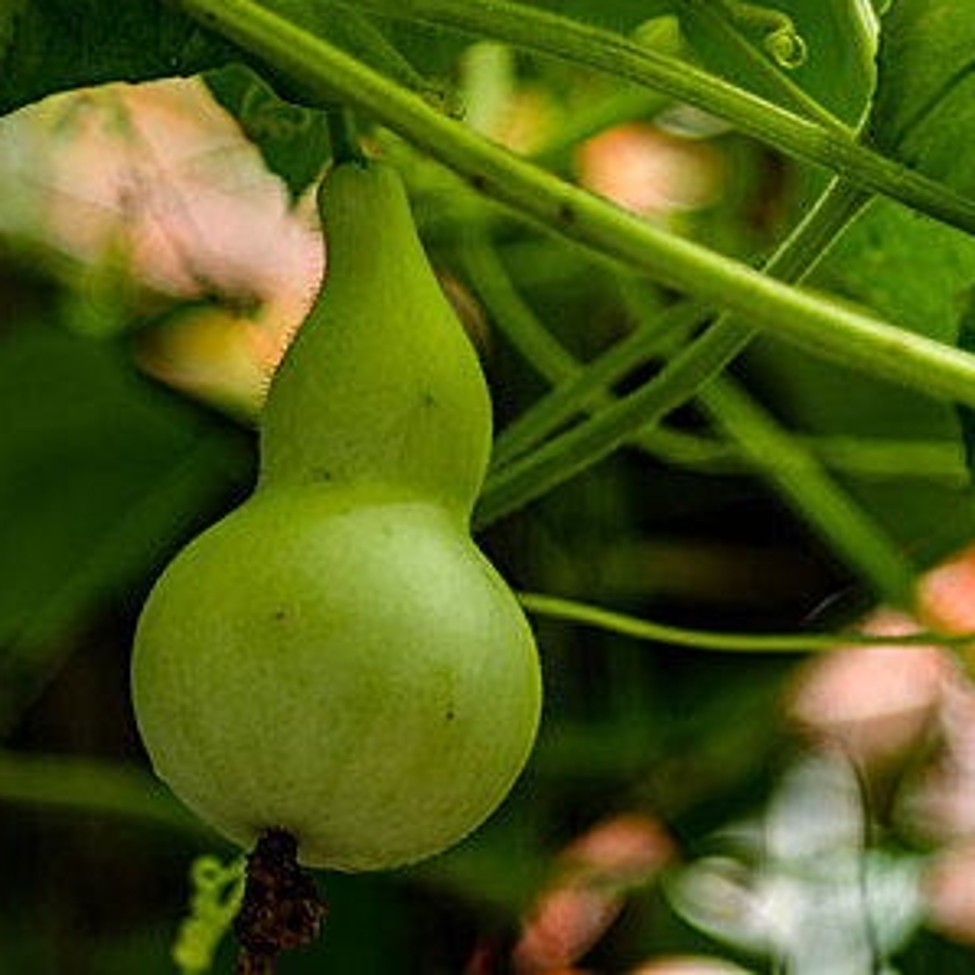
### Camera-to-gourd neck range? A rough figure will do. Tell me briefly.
Maybe 611mm.

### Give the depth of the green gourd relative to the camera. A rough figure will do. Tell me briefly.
Somewhere near 562mm.

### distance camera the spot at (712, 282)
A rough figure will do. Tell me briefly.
Around 572mm.

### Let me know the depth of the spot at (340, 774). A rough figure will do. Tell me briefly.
Its depth is about 557mm.

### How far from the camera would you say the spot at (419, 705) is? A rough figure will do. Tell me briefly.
It's roughly 557mm from the lens.

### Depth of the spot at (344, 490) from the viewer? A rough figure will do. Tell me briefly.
Looks like 592mm.

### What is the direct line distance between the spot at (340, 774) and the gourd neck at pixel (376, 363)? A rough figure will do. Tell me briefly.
94mm

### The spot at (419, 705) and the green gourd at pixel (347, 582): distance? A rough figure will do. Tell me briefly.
About 27mm, straight-line.

